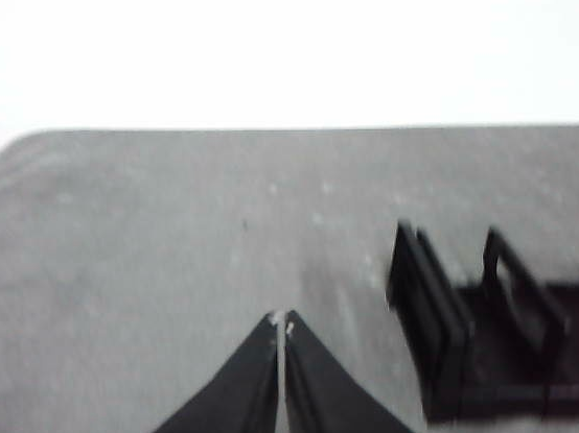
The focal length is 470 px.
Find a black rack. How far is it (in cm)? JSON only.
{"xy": [483, 329], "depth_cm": 35.6}
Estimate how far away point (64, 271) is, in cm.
43.2
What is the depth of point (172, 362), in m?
0.34
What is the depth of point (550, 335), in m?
0.28
